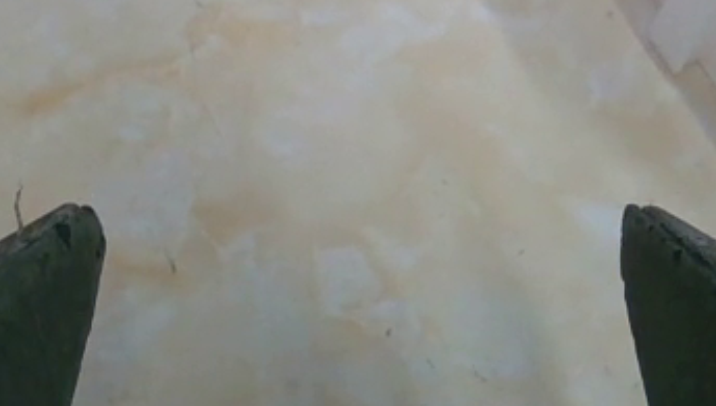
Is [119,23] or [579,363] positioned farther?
[119,23]

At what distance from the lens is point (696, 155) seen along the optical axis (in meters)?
0.229

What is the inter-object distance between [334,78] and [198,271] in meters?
0.063

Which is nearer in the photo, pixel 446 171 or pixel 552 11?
pixel 446 171

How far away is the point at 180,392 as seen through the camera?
0.654 ft

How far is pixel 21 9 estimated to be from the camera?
24.5 centimetres

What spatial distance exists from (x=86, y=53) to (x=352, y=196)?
0.083m

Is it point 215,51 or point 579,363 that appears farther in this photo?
point 215,51

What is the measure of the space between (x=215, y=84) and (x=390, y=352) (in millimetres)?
84

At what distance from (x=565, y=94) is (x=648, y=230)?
0.341ft

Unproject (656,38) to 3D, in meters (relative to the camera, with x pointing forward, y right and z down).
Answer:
(0.235, 0.079, -0.044)

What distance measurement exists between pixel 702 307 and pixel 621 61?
139 mm

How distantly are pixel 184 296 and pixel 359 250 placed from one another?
42mm

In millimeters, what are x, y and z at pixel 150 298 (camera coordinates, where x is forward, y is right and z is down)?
(209, -47, 21)

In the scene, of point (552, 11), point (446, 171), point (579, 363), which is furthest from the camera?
point (552, 11)

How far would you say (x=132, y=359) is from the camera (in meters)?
0.203

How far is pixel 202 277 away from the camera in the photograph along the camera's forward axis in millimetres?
211

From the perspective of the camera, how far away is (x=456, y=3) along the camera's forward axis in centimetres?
25.0

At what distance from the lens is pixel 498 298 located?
0.692ft

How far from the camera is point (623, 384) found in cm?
20.2

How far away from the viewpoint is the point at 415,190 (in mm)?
223

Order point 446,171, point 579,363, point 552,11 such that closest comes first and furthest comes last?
point 579,363 < point 446,171 < point 552,11

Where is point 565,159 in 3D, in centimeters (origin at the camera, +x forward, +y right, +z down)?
(22.8, 5.2, -1.1)
